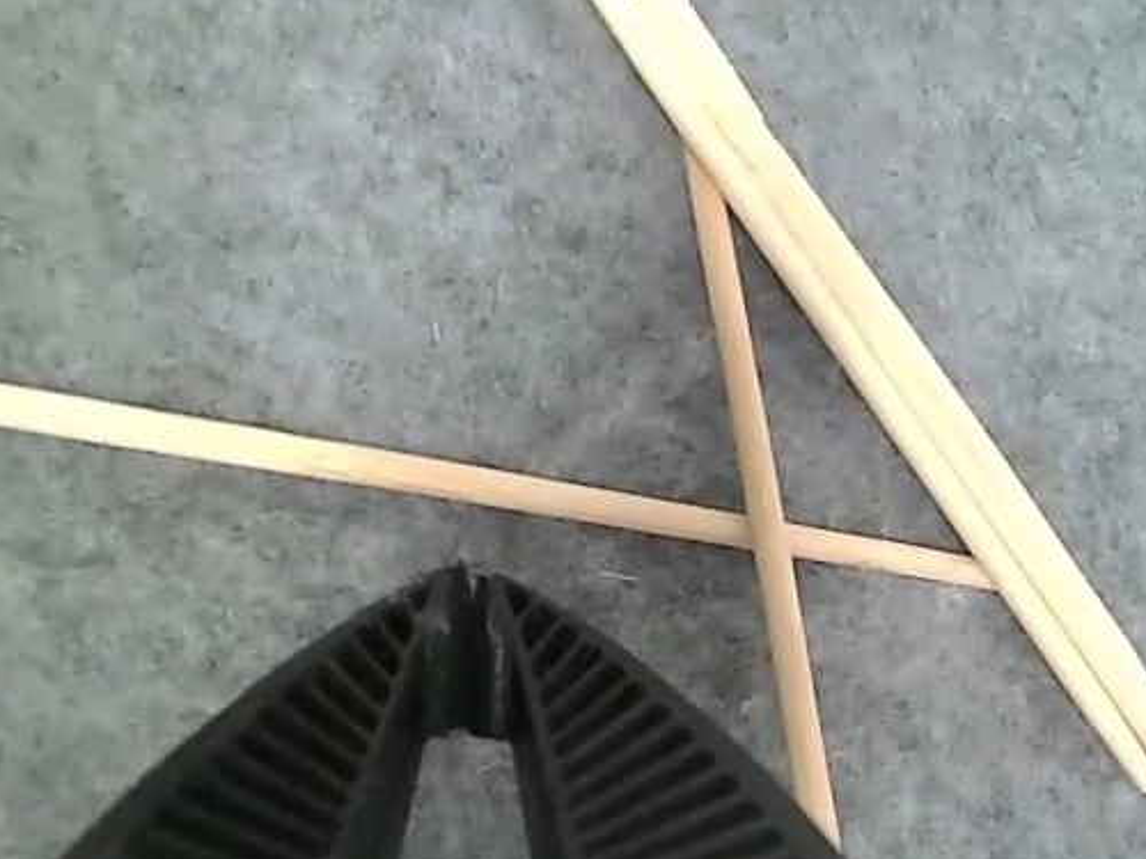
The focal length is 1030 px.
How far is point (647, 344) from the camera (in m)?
0.18
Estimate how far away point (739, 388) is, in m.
0.18
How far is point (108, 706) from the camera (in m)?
0.14
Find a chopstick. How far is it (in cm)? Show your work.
Pixel: (652, 21)
Edge pixels: (858, 385), (921, 343)
Span in pixels = √((921 − 858)² + (385 − 343)²) = 76 px
Real span ≈ 1.4 cm
Distance from the camera = focal length × real span / span in pixels = 1030 × 1.4 / 76 = 19.0 cm
